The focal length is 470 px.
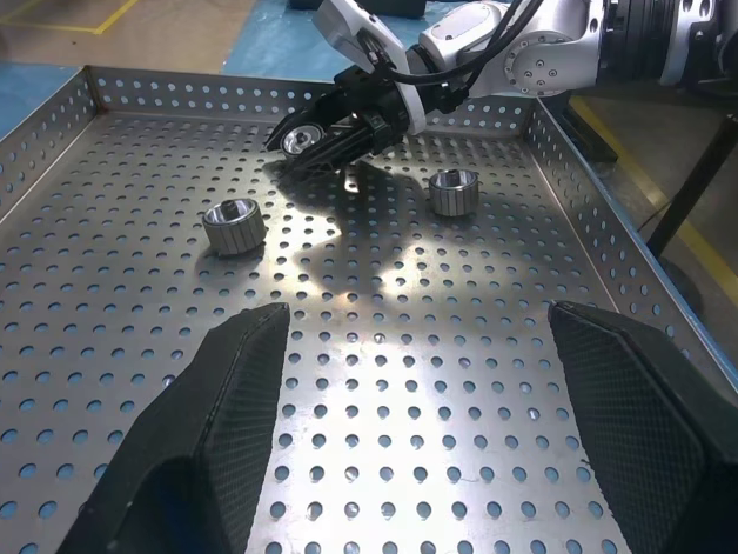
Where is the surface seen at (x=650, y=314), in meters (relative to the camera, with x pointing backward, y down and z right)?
(-0.254, 0.021, 0.158)

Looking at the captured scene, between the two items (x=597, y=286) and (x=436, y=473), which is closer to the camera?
(x=436, y=473)

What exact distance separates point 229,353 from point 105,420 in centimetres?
16.8

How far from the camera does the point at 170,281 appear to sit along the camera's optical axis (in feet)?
0.882

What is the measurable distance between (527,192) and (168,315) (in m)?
0.279

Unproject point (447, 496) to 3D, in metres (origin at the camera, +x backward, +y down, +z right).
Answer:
(-0.192, 0.093, 0.033)

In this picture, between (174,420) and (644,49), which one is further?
(644,49)

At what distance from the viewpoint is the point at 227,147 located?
382 millimetres

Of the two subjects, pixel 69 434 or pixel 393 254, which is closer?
pixel 69 434

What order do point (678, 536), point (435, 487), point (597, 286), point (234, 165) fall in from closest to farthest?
1. point (678, 536)
2. point (435, 487)
3. point (597, 286)
4. point (234, 165)

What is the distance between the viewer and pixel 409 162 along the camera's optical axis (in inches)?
15.26

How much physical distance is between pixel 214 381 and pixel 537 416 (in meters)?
0.194

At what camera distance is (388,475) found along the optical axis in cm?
19.9

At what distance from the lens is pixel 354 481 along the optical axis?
0.638 feet

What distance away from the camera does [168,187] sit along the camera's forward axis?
33.7 cm

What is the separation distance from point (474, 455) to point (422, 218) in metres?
0.177

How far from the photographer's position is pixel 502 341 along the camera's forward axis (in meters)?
0.255

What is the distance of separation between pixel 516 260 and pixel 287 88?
252 millimetres

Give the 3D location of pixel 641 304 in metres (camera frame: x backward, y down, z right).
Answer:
(-0.262, 0.016, 0.157)

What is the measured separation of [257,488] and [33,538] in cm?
15.5

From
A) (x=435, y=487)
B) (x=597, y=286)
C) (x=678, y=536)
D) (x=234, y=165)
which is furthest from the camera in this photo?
(x=234, y=165)

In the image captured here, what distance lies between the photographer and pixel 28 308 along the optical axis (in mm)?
249

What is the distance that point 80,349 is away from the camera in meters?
0.231
